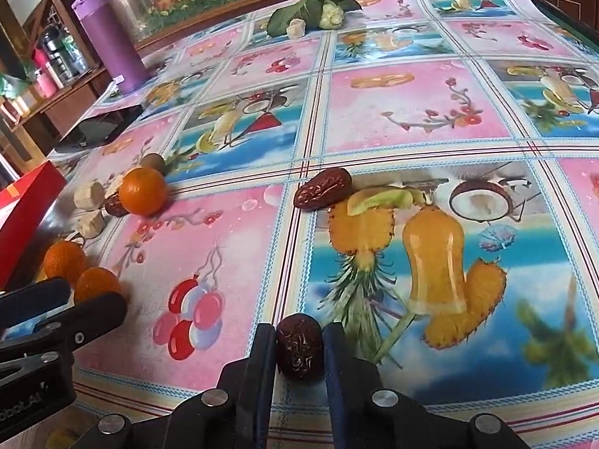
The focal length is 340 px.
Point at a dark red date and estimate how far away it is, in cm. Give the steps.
Pixel: (299, 355)
Edges: (299, 313), (299, 382)
Apparent size = 382 − 313 = 69 px
True size ≈ 2.6 cm
Depth = focal length × true size / apparent size = 340 × 2.6 / 69 = 12.8 cm
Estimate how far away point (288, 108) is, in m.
0.262
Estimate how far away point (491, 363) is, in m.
0.102
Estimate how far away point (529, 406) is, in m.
0.086
